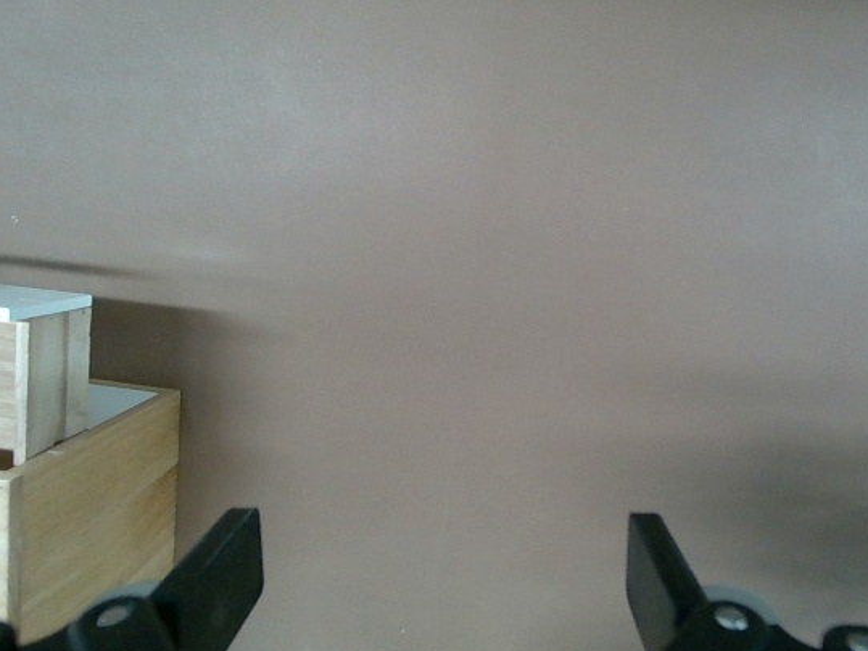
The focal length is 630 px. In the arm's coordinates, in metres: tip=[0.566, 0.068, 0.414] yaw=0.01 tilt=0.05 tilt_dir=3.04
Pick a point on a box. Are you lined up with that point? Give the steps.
Box: pixel (31, 332)
Going straight down, the gripper lands at: (497, 314)
Gap right in the picture ≈ -0.310 m
Gap up in the picture ≈ 0.013 m, ignoring height (the point only appears below the landing spot because of the viewpoint)
Picture right, in the arm's axes = (cos(yaw), sin(yaw)) = (cos(0.01), sin(0.01)) = (1.000, 0.010)
Picture up, in the arm's axes = (-sin(yaw), cos(yaw)) = (-0.010, 1.000)
Move = gap right · picture right + gap up · picture up = -0.310 · (1.000, 0.010) + 0.013 · (-0.010, 1.000) = (-0.310, 0.010) m
Target = tip + move = (0.566, 0.068) + (-0.310, 0.010) = (0.256, 0.078) m
Length of the move = √((-0.310)² + 0.010²) = 0.310 m
Lined up (within 0.02 m)? 0.310 ≥ 0.02, so no
